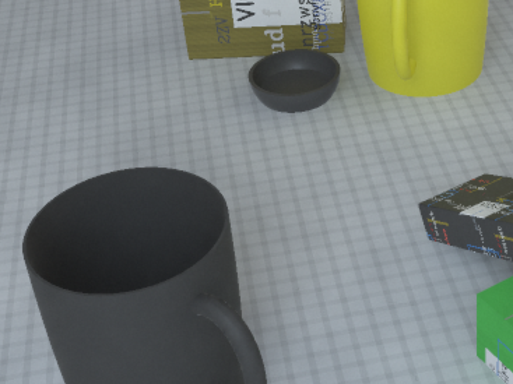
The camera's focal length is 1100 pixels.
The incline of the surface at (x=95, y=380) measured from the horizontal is 88°.
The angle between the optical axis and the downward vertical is 54°.
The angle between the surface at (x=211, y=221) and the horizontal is 90°.
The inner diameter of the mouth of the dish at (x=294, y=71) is 5.9 cm.
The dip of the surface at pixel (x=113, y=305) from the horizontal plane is 90°.
